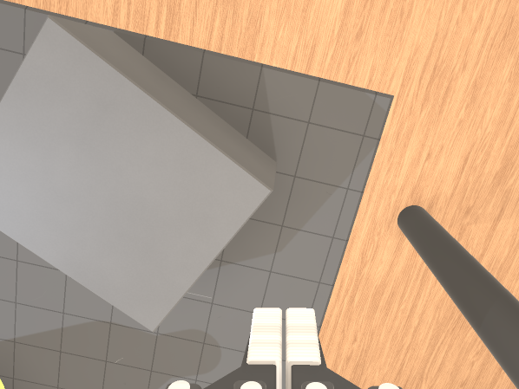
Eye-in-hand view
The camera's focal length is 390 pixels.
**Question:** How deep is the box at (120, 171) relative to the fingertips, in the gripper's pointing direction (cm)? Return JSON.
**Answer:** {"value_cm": 6.8}

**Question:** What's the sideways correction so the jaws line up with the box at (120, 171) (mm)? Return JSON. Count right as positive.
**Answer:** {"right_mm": -73}

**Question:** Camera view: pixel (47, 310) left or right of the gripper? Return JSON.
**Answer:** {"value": "left"}

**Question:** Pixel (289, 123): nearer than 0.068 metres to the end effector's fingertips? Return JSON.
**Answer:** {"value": false}

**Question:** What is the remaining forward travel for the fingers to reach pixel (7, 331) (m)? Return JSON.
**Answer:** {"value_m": 0.130}

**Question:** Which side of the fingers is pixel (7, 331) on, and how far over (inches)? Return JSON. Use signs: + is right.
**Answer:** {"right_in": -7.6}

